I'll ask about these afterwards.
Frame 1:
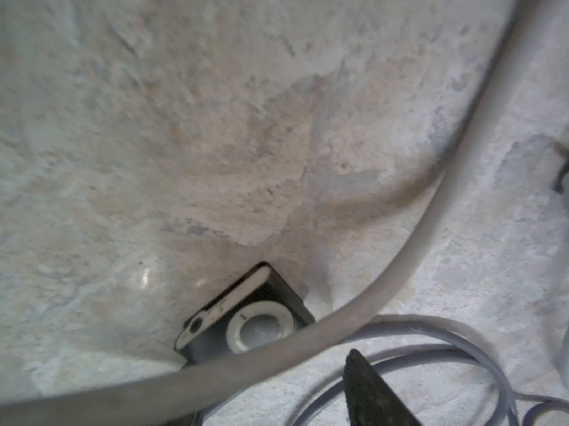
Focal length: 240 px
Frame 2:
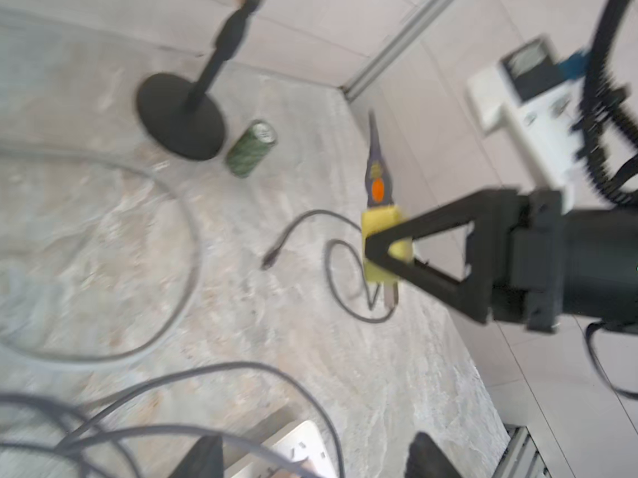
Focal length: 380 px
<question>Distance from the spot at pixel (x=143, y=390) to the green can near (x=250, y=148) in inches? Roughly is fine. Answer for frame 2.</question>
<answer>11 inches</answer>
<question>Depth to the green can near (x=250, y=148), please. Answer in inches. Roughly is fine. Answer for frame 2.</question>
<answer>18 inches</answer>
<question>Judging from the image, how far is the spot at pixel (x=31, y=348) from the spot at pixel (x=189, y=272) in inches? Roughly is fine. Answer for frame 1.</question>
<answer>2 inches</answer>
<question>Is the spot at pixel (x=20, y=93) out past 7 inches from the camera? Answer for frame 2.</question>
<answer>yes</answer>
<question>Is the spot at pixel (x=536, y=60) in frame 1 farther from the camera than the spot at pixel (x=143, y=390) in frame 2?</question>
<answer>no</answer>
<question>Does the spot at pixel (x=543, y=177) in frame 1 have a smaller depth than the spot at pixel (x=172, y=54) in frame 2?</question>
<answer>yes</answer>
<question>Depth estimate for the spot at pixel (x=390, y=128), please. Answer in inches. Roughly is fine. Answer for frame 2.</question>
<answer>31 inches</answer>
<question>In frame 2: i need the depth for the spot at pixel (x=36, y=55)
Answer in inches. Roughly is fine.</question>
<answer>15 inches</answer>
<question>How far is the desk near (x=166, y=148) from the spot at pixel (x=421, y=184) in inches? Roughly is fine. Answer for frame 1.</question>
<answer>3 inches</answer>
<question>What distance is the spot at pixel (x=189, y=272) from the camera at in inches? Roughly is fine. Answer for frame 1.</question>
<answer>3 inches</answer>
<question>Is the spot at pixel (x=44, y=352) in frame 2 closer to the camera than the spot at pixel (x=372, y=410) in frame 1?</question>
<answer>no</answer>
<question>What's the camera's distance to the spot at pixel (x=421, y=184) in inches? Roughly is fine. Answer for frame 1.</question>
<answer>3 inches</answer>
